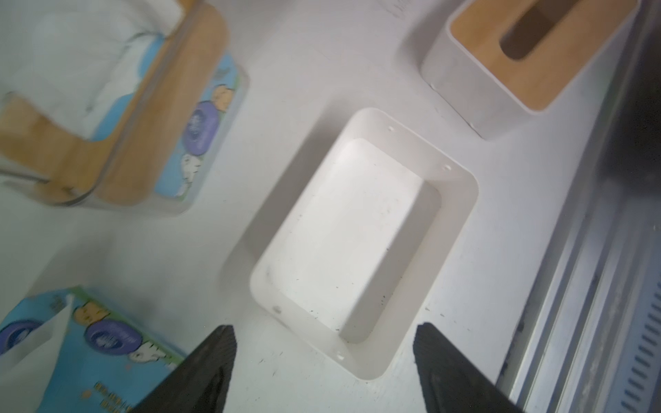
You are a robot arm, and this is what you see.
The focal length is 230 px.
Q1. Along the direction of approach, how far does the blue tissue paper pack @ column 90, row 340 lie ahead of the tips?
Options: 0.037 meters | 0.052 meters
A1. 0.052 meters

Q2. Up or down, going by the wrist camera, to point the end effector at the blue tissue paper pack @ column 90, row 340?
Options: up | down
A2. down

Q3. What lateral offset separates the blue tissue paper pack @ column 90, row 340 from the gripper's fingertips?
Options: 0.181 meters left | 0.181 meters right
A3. 0.181 meters left

